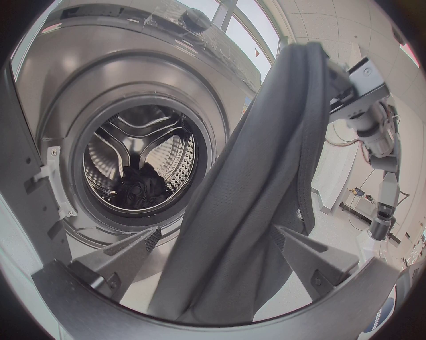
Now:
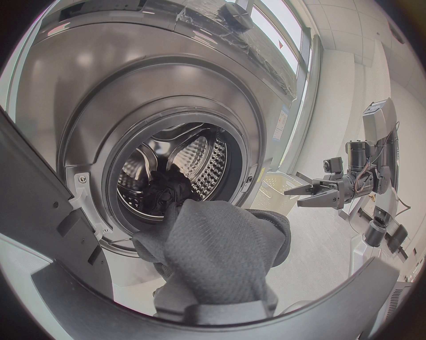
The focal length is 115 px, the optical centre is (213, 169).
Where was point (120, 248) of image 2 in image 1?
[87, 239]
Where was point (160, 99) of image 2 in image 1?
[126, 84]
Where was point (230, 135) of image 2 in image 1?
[192, 121]
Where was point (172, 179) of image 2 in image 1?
[144, 174]
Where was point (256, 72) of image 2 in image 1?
[214, 66]
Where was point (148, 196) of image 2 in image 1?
[120, 192]
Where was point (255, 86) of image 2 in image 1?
[214, 77]
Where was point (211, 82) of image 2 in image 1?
[171, 72]
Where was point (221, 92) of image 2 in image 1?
[180, 81]
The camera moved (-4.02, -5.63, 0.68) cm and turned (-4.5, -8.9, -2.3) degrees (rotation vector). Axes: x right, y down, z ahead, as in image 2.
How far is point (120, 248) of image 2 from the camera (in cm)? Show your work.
In image 1: (87, 239)
Lens distortion: too large to triangulate
Depth by eye ≈ 18.2 cm
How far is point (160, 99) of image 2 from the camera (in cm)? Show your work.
In image 1: (126, 84)
Lens distortion: too large to triangulate
Depth by eye ≈ 12.5 cm
